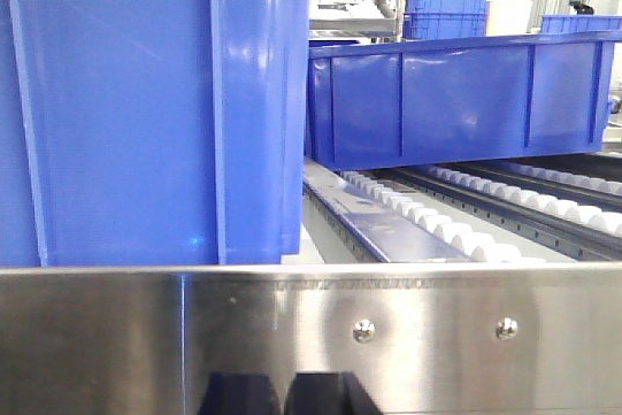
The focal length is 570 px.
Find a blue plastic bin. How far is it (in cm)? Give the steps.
Position in the image: (420, 102)
Endpoints: (462, 39), (470, 158)
Size in pixels = √((470 - 462)² + (158 - 39)²) = 119 px
Actual size ≈ 17.1 cm
Distance = focal length · actual size / size in pixels = 570 · 17.1 / 119 = 81.9 cm
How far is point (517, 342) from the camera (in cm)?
23.7
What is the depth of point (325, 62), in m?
0.789
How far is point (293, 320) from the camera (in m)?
0.229
